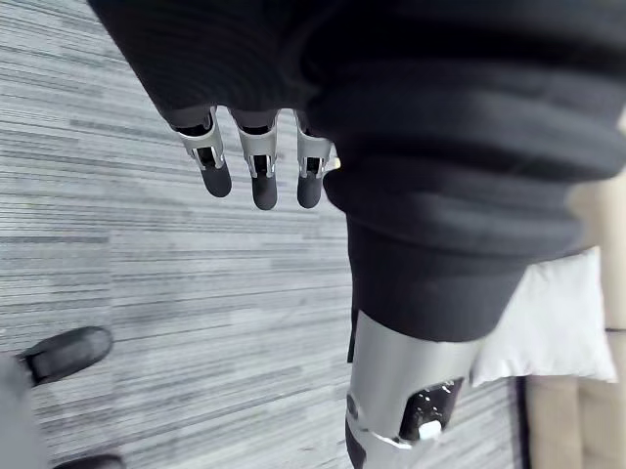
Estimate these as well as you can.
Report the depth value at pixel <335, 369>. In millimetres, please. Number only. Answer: 741
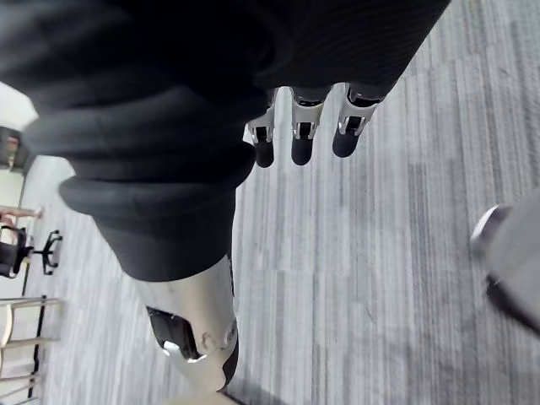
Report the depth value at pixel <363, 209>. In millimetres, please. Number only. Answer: 528
